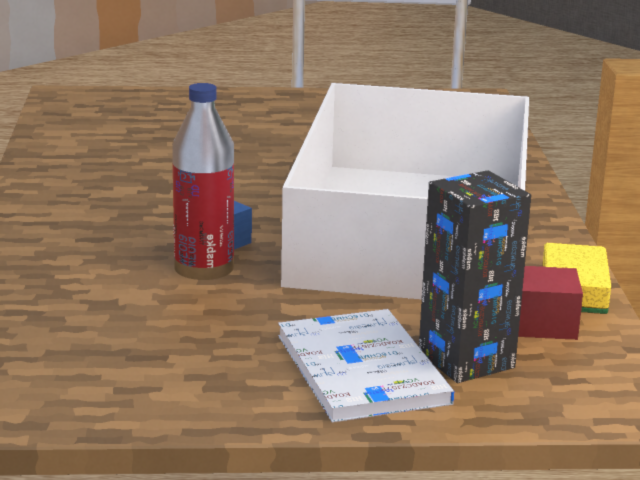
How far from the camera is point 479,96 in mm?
1857

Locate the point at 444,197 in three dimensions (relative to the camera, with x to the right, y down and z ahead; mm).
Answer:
(119, -41, 1358)

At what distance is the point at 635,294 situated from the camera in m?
3.326

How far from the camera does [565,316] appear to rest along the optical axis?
1.481 metres

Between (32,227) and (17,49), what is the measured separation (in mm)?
3451

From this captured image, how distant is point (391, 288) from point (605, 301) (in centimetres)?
23.3

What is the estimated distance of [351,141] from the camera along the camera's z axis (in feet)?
6.261

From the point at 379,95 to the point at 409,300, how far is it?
40.4 centimetres

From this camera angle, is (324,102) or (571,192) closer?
(324,102)

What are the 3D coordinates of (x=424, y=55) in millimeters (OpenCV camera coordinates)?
(392, -692, 5329)

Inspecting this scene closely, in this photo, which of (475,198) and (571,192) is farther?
(571,192)

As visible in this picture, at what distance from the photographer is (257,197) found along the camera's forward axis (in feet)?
5.998

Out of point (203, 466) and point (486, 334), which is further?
point (486, 334)

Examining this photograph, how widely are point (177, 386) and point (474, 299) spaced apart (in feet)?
0.984

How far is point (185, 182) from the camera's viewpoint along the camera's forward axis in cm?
155.7

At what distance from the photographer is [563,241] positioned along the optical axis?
1725 millimetres

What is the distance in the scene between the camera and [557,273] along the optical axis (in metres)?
1.513
